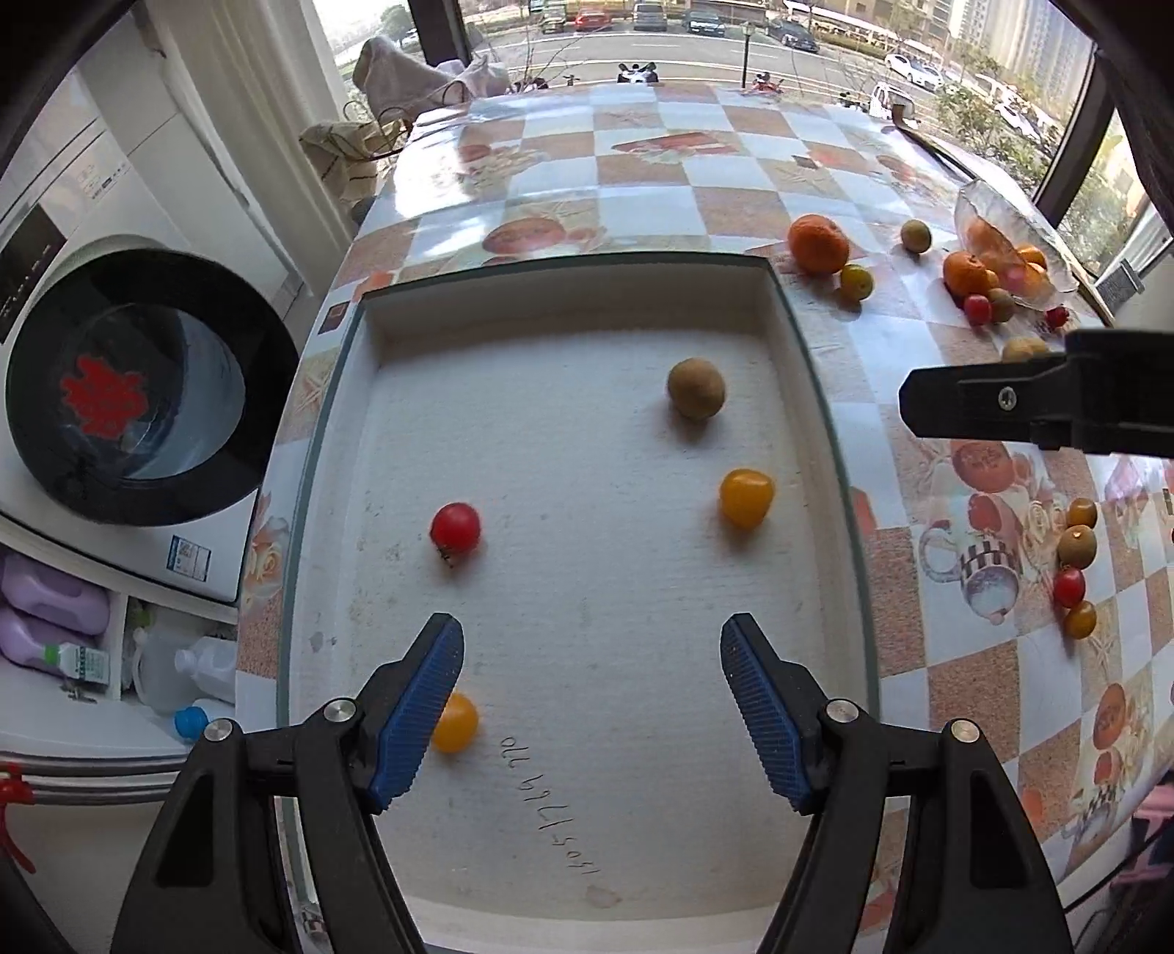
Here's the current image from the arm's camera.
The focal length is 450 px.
The estimated width of the red cherry tomato at (454, 531) is 0.02 meters.
